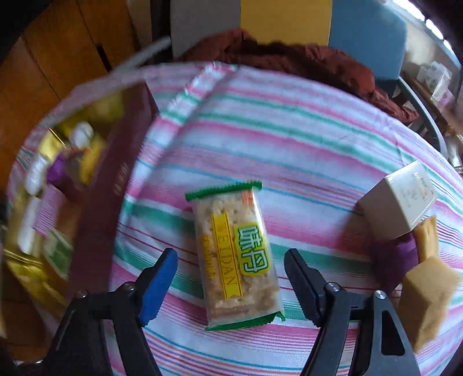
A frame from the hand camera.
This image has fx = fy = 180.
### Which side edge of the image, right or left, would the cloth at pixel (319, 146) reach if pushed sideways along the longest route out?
left

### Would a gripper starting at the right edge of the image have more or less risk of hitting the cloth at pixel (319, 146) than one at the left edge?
more

